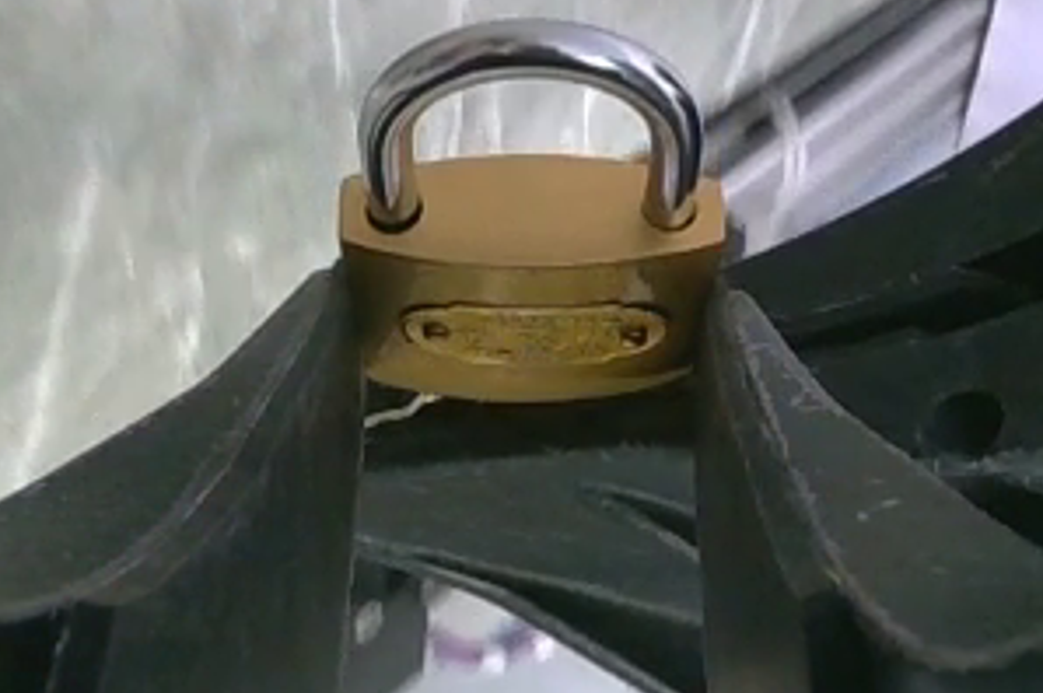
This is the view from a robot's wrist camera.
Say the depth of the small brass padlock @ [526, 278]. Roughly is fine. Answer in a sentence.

Judging by eye, the small brass padlock @ [526, 278] is 132mm from the camera.

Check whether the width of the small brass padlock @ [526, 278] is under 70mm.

Yep

